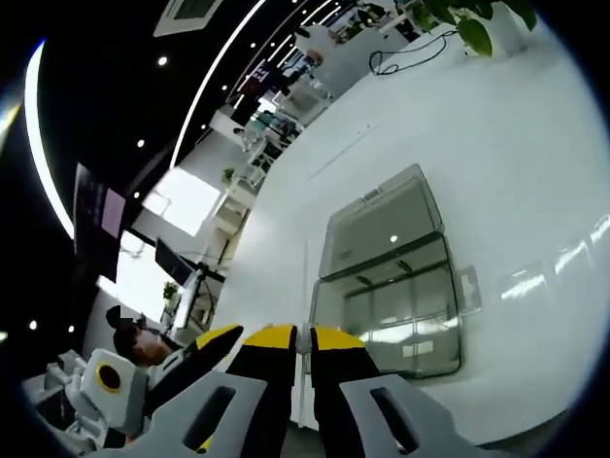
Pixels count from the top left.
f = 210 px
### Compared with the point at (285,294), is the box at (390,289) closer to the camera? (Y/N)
Y

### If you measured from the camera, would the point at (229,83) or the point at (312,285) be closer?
The point at (312,285)

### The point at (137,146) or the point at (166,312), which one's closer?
The point at (166,312)

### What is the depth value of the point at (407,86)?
401 millimetres

